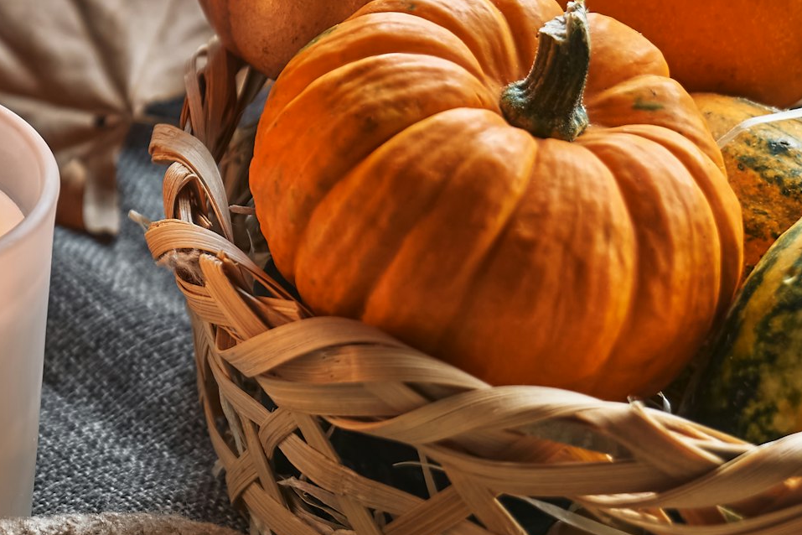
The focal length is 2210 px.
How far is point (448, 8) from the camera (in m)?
0.42
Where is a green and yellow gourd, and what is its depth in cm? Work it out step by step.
Position in the image: (772, 167)
Edge pixels: (745, 100), (794, 224)
Apparent span = √((794 − 745)² + (224 − 100)²) = 133 px
Physical span ≈ 2.6 cm
Distance = focal length × physical span / apparent span = 2210 × 2.6 / 133 = 43.2 cm
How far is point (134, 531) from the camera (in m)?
0.43
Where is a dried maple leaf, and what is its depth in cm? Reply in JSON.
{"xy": [44, 29], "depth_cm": 60.7}
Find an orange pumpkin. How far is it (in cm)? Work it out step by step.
Position in the image: (499, 189)
Edge pixels: (271, 95), (733, 286)
Apparent span = √((733 − 271)² + (286 − 95)²) = 500 px
Physical span ≈ 8.9 cm
Distance = focal length × physical span / apparent span = 2210 × 8.9 / 500 = 39.3 cm
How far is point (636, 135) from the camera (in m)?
0.40
